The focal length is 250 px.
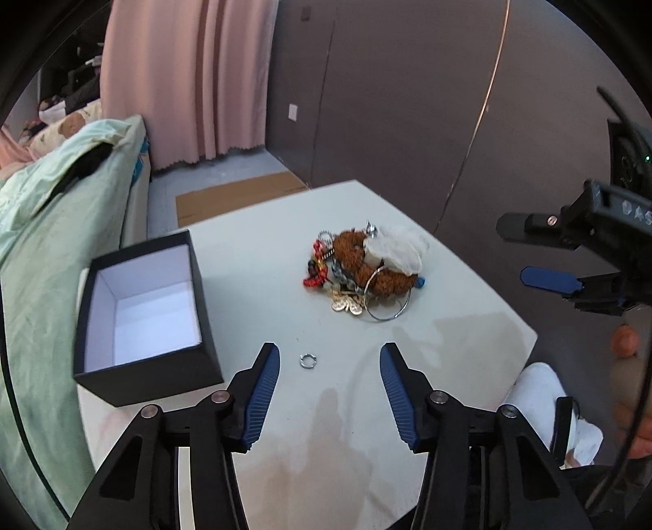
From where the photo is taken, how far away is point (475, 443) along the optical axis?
61mm

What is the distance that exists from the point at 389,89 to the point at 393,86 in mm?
18

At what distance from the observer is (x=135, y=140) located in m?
0.680

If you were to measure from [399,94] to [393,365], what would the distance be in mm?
804

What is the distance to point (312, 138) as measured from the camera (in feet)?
3.479

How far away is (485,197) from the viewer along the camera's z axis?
0.507 meters

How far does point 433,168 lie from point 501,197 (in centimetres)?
21.7

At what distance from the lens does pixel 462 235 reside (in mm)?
611

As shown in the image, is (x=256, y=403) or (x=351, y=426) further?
(x=351, y=426)

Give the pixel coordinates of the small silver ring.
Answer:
[308,361]

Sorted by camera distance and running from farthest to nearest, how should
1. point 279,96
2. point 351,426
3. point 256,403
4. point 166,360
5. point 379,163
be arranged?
point 279,96 → point 379,163 → point 351,426 → point 166,360 → point 256,403

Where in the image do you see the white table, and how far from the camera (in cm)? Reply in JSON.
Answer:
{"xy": [261, 261], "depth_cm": 25.2}

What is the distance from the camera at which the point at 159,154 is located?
1121 millimetres

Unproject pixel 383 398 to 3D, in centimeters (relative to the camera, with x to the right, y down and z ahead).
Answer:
(4.2, 8.7, 17.3)

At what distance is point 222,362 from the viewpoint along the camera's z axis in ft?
0.575

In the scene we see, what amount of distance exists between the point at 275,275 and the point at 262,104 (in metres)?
1.559

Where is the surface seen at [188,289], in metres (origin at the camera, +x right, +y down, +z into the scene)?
(-0.132, 0.006, 0.212)

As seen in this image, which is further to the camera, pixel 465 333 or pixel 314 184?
pixel 314 184

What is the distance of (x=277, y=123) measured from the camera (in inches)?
51.44
